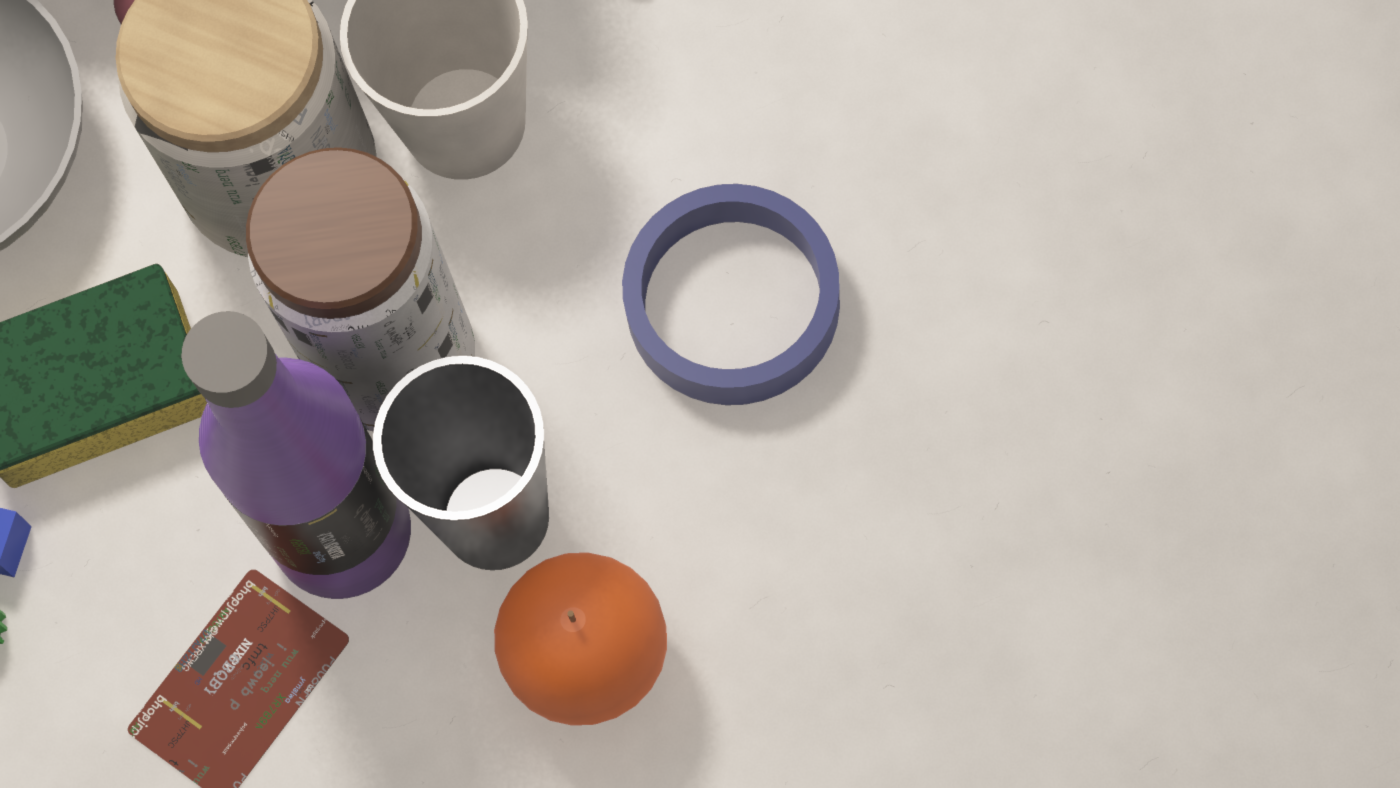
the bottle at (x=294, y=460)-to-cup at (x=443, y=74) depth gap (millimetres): 219
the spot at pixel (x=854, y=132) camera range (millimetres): 1249
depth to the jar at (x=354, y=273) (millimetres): 1075
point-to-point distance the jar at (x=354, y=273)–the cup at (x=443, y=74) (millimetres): 213
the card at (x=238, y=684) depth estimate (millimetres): 1185
